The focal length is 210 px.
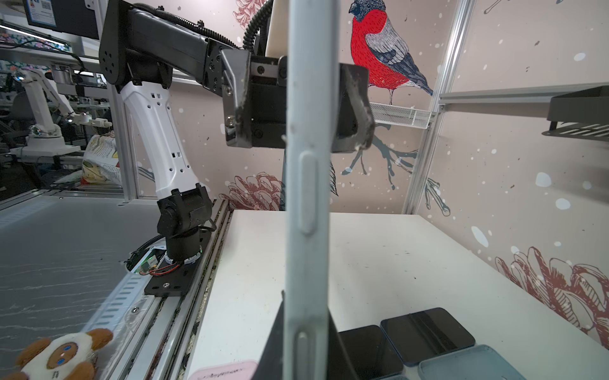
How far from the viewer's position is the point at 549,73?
0.500 meters

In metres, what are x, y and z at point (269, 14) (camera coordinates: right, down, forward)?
(-0.037, -0.177, 0.233)

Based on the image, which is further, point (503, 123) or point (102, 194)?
point (102, 194)

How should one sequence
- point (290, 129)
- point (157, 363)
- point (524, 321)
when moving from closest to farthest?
1. point (290, 129)
2. point (157, 363)
3. point (524, 321)

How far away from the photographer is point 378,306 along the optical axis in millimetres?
410

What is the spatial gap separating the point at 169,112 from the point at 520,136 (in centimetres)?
82.4

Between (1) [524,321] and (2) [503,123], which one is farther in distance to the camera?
(2) [503,123]

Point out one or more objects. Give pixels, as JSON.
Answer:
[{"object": "case", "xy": [308, 197]}]

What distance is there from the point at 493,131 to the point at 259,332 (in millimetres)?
763

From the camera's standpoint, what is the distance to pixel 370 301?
419 millimetres

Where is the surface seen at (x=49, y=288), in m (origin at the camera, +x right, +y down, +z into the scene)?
(-0.430, 0.162, 0.362)

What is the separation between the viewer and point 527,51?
54.1 centimetres

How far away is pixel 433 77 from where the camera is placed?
754 mm

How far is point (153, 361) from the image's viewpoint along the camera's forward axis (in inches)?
11.25

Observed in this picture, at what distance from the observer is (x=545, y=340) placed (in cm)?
38.3

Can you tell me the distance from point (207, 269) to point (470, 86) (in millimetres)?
894

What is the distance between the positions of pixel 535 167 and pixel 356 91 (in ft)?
2.109

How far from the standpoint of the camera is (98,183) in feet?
2.476
